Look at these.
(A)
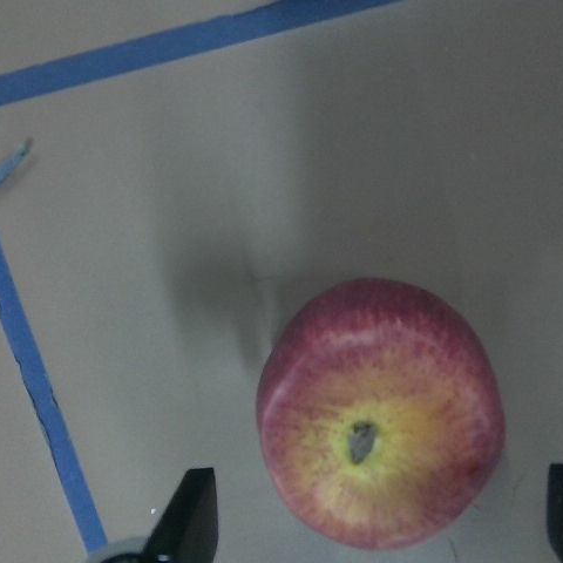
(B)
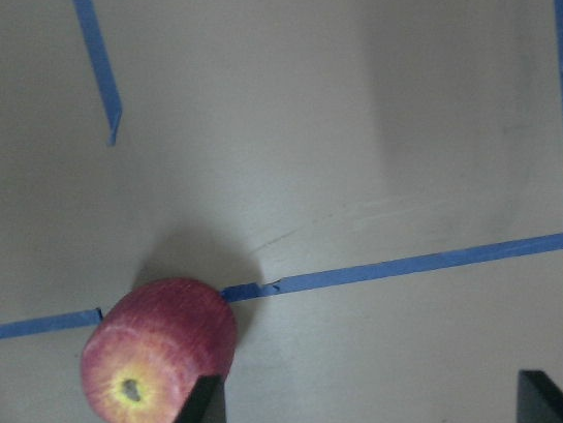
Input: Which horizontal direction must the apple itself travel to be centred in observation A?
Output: Left.
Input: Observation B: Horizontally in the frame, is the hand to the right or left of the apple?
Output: Right.
